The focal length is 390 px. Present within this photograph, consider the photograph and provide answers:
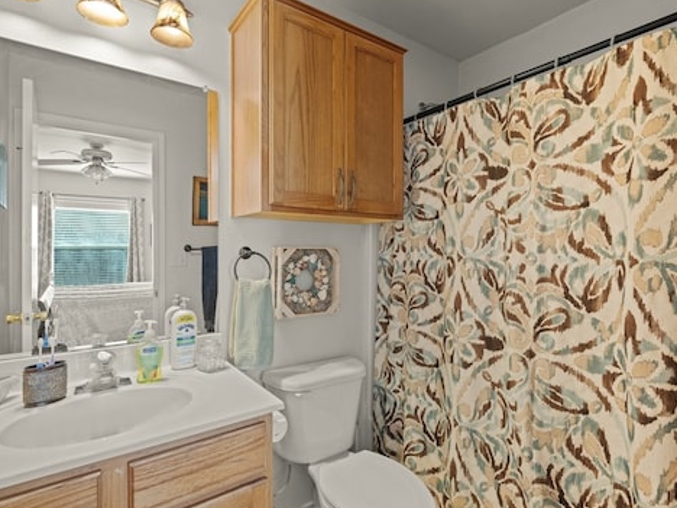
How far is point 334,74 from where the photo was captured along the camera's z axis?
1.54 metres

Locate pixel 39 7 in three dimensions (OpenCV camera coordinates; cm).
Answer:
(-96, -79, 129)

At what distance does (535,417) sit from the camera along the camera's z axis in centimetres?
138

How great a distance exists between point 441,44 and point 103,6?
173 centimetres

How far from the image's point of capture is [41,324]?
128cm

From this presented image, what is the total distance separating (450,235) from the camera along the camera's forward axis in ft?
5.50

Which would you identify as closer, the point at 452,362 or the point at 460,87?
the point at 452,362

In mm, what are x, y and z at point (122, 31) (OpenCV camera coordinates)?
(-773, -796, 1421)

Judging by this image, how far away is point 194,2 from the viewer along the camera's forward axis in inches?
61.9

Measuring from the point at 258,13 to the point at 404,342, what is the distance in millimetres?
1508

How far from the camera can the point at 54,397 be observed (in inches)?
45.2

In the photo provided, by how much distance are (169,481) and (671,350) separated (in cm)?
139

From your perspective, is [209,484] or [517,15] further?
[517,15]

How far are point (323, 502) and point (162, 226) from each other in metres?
1.21

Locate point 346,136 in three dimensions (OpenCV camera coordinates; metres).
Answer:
(0.03, -0.47, 1.57)

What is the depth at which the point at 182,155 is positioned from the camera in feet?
5.14

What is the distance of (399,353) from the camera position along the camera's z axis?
6.33 feet

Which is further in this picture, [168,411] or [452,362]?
[452,362]

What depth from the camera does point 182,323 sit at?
144 centimetres

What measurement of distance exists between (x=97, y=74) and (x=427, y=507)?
1931mm

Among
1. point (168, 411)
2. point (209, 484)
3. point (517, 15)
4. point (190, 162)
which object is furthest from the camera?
point (517, 15)

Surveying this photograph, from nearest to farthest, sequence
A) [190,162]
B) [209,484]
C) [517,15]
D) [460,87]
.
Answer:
[209,484]
[190,162]
[517,15]
[460,87]

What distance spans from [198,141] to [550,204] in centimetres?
135
